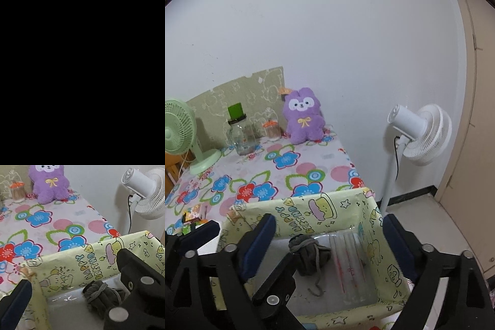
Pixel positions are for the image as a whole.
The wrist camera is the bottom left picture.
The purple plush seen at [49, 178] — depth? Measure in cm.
About 46.1 cm.

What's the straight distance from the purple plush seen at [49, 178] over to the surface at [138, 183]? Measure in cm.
Somewhere around 38.8 cm.

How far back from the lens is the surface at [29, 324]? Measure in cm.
Estimated at 11.4 cm.

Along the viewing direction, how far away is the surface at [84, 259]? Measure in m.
Close to 0.194 m.

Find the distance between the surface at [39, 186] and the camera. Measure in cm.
Somewhere near 46.4 cm.

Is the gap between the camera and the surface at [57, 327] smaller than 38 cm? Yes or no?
Yes

